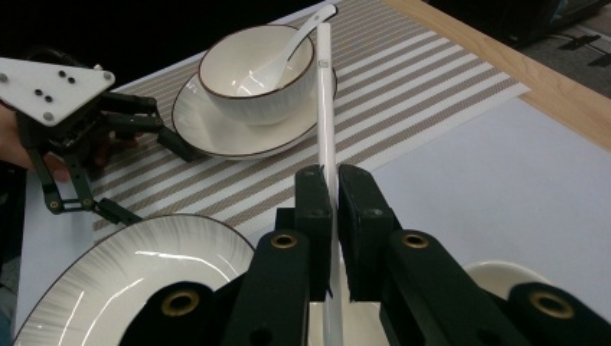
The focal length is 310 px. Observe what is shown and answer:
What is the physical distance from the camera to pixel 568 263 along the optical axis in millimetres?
218

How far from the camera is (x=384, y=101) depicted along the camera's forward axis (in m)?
0.340

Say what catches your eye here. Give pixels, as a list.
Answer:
- white chopstick (326, 92)

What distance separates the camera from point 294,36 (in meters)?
0.309

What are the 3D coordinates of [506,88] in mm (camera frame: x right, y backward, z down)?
(211, -325, -88)

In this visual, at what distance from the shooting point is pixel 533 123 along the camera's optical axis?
29.4 centimetres

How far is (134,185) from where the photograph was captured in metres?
0.326

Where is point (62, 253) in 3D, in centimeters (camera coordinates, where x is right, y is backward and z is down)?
(-22.8, -29.2, 7.6)

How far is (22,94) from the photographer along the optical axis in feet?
0.694

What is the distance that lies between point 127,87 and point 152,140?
0.130 meters

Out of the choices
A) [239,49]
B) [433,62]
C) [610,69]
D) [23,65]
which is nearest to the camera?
[23,65]

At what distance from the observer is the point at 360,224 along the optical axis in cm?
7.5

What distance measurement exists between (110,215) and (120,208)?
11mm

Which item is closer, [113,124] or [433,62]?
[113,124]

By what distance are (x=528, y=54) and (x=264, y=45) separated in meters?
1.449

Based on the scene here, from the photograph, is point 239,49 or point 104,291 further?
point 239,49

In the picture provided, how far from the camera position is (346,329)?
8.34 inches

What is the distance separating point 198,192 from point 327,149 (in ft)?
0.746
